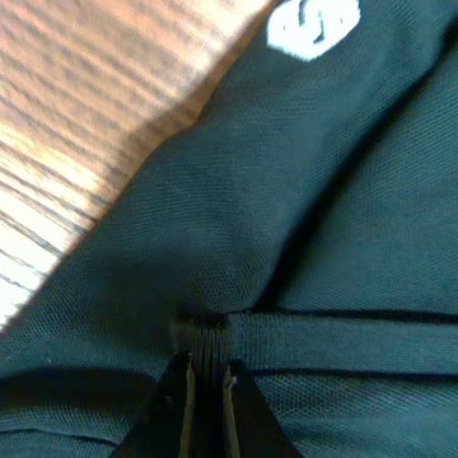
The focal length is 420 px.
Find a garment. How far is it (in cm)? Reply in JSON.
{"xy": [373, 215], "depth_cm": 10.4}
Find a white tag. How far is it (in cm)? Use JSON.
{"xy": [311, 24], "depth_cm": 9.3}
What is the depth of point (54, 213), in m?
0.109
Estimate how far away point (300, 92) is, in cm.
9.5
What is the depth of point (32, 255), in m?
0.110
